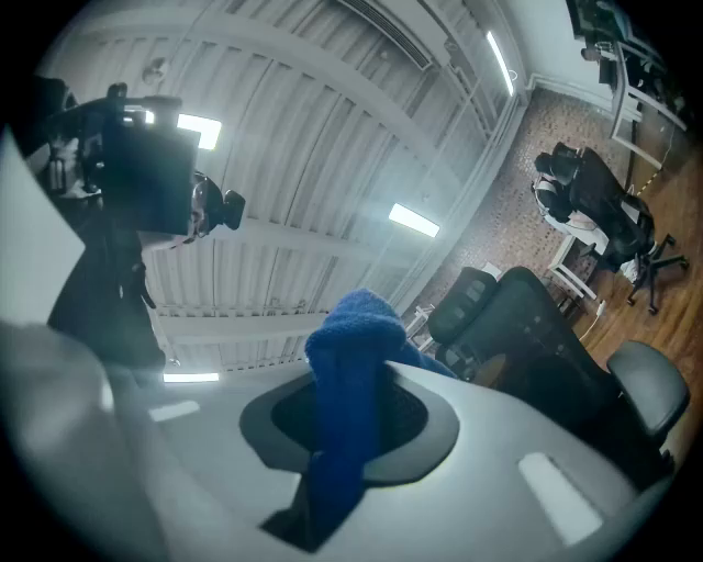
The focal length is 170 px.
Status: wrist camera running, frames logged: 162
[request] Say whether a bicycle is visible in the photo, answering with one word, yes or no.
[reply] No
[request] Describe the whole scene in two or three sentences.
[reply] A wide fisheye view shows a fuzzy blue cloth in the dark opening of a pale surface in the foreground. Black office chairs stand to the right on a wooden floor near a brick wall, with a person by one of them. Dark equipment is on the left, and bright lights hang from the white ceiling.
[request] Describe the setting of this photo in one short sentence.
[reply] It is an indoor workspace with a brick wall, a wooden floor and a white corrugated ceiling.
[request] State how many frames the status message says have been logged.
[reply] 162 frames
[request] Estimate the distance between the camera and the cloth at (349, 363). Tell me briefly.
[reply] Maybe 8.3 centimetres.
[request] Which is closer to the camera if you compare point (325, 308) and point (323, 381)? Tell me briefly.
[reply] Looks like point (323, 381).
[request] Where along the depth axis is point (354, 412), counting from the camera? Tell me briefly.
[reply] About 7.6 centimetres.
